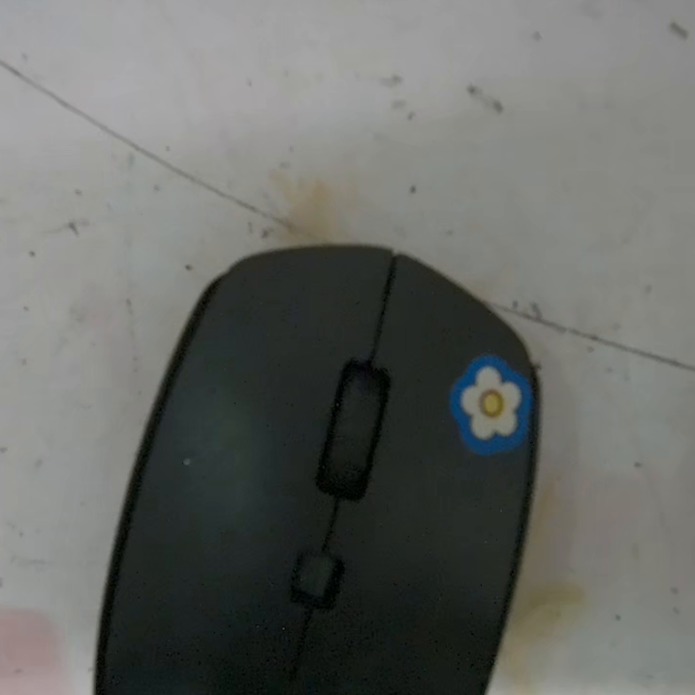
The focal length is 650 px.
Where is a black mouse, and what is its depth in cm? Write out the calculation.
Position in the image: (325, 514)
Edges: (122, 518), (506, 612)
Apparent span = √((506 - 122)² + (612 - 518)²) = 395 px
Physical span ≈ 5.7 cm
Distance = focal length × physical span / apparent span = 650 × 5.7 / 395 = 9.4 cm
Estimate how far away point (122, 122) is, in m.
0.10
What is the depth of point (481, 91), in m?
0.10
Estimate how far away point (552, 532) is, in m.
0.12
